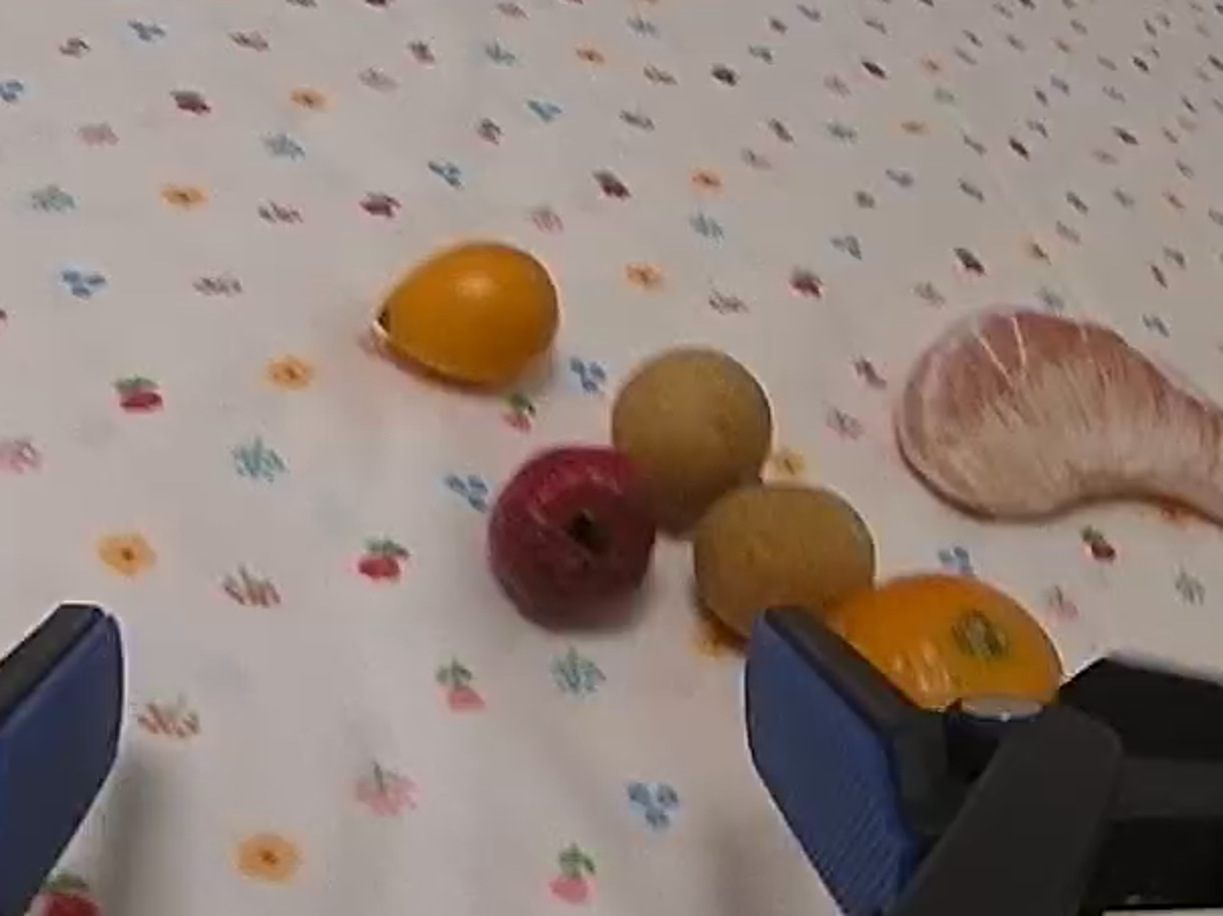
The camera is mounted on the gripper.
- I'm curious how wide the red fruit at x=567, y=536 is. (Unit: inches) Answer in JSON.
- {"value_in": 0.9}
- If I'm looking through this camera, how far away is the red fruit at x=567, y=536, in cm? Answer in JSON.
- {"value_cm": 20.6}
